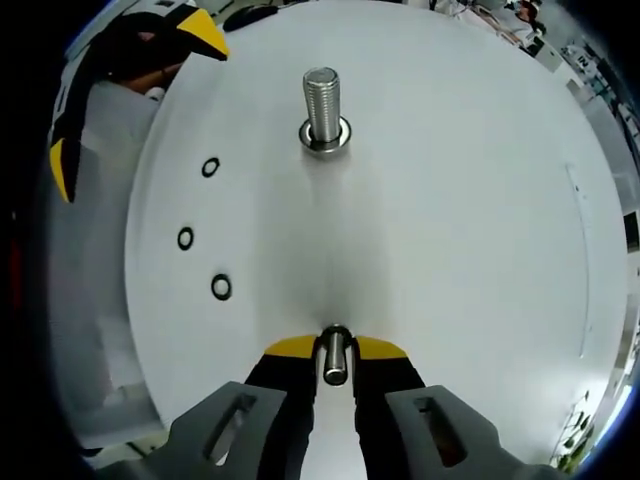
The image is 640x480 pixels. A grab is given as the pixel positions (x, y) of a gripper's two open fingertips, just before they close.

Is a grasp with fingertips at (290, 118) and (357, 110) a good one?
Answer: Yes

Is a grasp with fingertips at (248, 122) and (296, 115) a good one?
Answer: No

